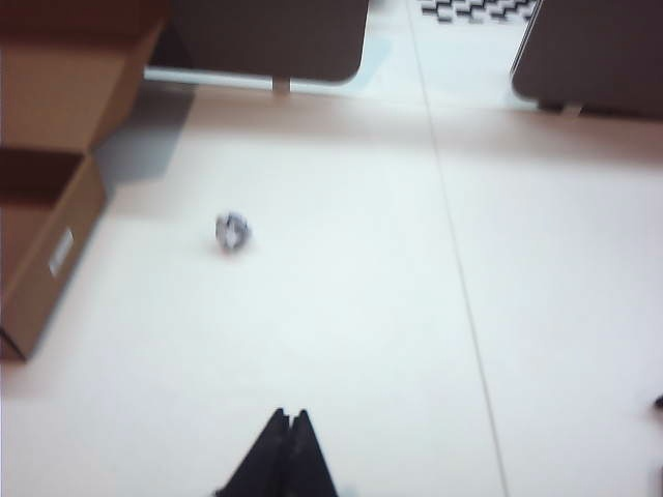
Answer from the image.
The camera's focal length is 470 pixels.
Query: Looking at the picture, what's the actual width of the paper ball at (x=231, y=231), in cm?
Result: 3.1 centimeters.
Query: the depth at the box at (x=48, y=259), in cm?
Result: 37.1 centimeters.
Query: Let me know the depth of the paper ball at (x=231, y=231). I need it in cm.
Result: 43.6 centimeters.
